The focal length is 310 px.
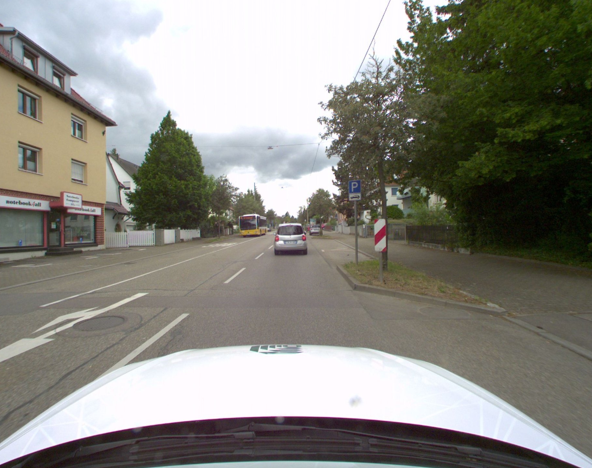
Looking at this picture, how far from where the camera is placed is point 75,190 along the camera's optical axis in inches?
719

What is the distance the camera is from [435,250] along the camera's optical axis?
14.6 m

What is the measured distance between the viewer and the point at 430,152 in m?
10.9

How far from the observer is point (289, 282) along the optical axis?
26.7ft

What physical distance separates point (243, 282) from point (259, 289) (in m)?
1.02

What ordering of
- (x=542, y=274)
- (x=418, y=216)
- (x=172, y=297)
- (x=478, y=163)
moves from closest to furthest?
(x=172, y=297)
(x=478, y=163)
(x=542, y=274)
(x=418, y=216)

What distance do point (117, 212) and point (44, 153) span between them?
18.5m

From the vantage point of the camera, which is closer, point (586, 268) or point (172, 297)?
point (172, 297)

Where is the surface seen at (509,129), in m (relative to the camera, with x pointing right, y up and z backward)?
(4.59, 2.24, -7.18)

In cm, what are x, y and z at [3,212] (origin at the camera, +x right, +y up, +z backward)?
(-1386, 101, -1372)

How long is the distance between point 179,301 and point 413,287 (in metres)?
4.92

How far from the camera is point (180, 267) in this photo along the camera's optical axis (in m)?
11.8

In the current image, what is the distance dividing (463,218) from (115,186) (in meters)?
33.5

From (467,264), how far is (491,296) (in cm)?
433

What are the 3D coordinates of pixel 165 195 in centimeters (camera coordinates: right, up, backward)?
(-1364, 396, -3155)

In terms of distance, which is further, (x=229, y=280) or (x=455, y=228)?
(x=455, y=228)

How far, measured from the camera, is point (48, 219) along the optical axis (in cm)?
1633

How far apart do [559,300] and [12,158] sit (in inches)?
802

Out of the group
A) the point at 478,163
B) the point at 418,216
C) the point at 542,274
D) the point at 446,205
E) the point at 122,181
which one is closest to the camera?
the point at 478,163

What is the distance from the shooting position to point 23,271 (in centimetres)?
1073

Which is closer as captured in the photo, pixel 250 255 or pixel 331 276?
pixel 331 276

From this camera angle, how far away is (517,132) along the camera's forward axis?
22.6 feet

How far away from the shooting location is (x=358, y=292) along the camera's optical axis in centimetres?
706
